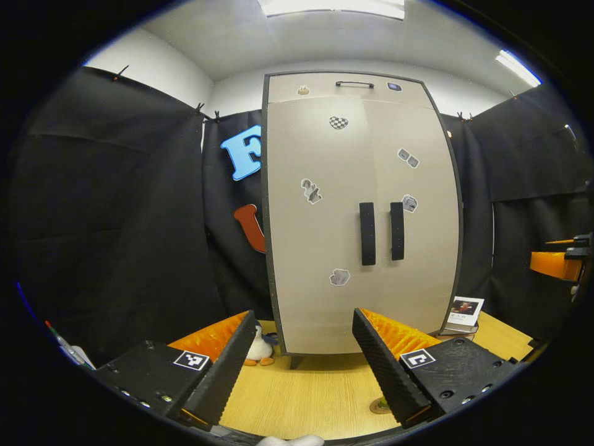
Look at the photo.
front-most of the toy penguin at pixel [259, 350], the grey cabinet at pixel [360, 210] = the grey cabinet
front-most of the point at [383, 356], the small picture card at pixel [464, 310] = the point at [383, 356]
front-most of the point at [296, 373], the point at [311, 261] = the point at [311, 261]
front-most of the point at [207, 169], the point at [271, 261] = the point at [271, 261]
